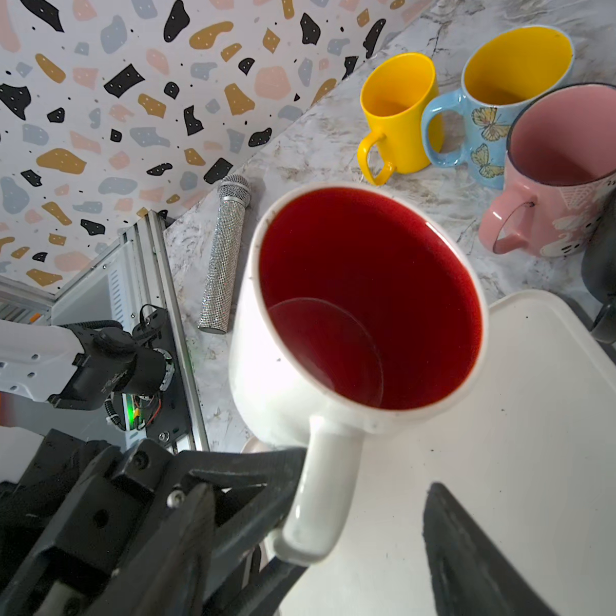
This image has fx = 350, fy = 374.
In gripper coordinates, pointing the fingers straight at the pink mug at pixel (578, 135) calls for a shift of 22.5 cm right and 7.6 cm up.
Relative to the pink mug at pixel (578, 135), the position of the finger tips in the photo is lower.
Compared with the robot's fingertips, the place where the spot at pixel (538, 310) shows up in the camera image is higher.
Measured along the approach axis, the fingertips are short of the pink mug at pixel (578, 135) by 25.9 cm.
